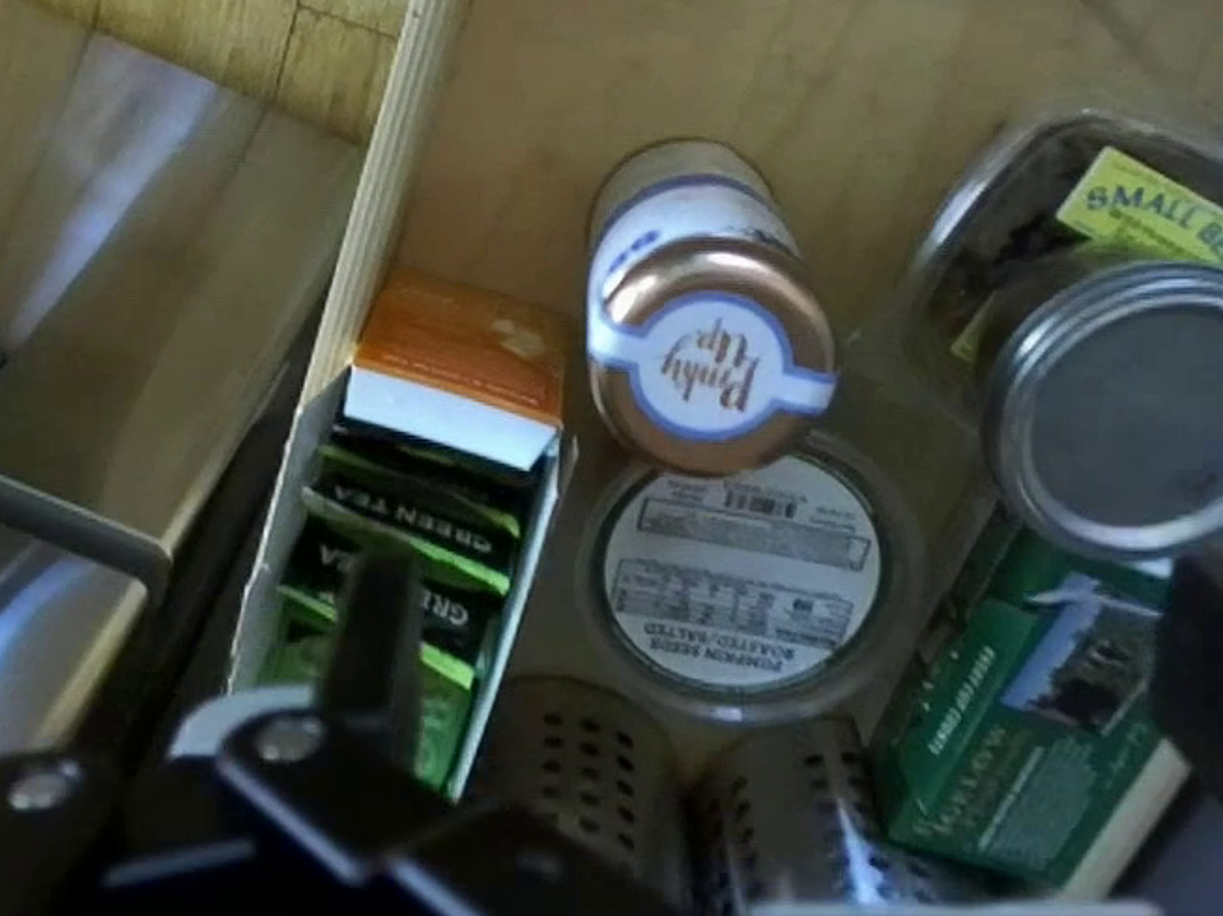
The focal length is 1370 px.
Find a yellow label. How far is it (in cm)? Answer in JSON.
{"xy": [1134, 208], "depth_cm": 41.3}
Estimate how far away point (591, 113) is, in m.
0.47
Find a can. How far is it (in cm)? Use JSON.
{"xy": [709, 326], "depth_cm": 35.7}
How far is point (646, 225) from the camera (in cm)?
38.6
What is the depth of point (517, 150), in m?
0.48
